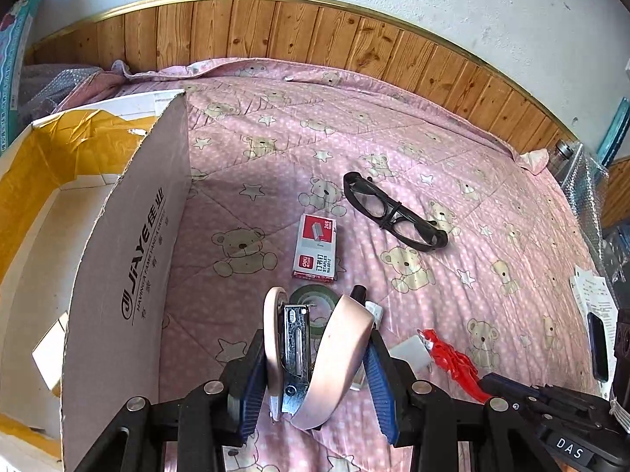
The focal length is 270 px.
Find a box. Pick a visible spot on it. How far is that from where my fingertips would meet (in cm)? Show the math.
Where the fingertips would meet: pixel (316, 336), depth ≈ 13.1 cm
Box: pixel (316, 249), depth ≈ 25.3 cm
Ahead = object depth - fingertip depth = 25.3 - 13.1 = 12.2 cm
Right of the fingertips ≈ -0.1 cm
Down from the fingertips ≈ -5.1 cm
Distance = √(ahead² + right² + down²) = √(12.2² + (-0.1)² + (-5.1)²) = 13.2 cm
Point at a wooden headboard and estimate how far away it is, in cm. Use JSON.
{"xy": [420, 61], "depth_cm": 46.1}
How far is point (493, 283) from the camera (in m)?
0.31
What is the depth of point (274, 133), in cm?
37.3
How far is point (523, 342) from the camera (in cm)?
26.8
